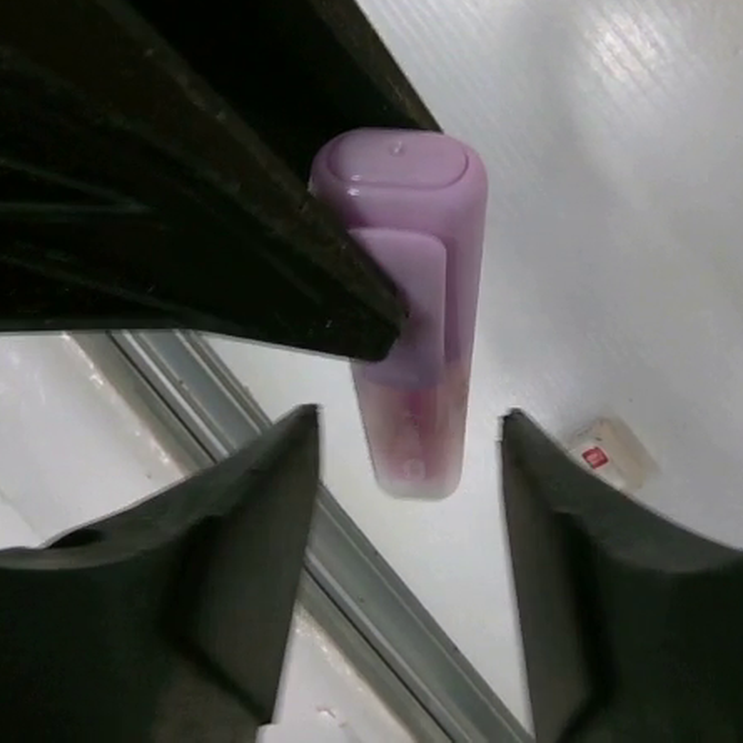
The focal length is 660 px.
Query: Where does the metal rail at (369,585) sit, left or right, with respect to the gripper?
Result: Left.
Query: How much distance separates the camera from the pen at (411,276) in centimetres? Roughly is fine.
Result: Roughly 9 cm.
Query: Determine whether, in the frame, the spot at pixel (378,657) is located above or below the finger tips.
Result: Below.
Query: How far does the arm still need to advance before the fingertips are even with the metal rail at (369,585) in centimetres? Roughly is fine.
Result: Roughly 5 cm.
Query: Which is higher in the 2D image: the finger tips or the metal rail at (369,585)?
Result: The finger tips.
